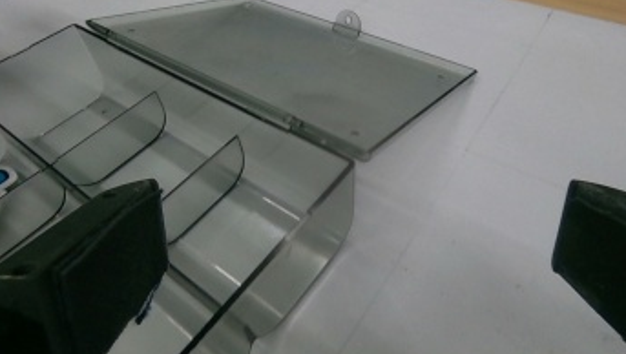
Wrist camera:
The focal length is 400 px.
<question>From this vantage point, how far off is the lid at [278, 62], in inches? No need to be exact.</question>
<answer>10 inches</answer>
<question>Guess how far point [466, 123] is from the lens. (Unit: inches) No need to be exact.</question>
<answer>8 inches</answer>
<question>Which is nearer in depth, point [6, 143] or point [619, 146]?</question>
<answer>Point [619, 146]</answer>
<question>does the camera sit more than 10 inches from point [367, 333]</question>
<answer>No</answer>
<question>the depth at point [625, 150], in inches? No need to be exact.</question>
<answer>7 inches</answer>
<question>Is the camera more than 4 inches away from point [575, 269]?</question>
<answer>No</answer>
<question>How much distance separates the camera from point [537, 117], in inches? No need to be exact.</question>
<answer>8 inches</answer>
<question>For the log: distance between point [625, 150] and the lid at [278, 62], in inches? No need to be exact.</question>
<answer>8 inches</answer>
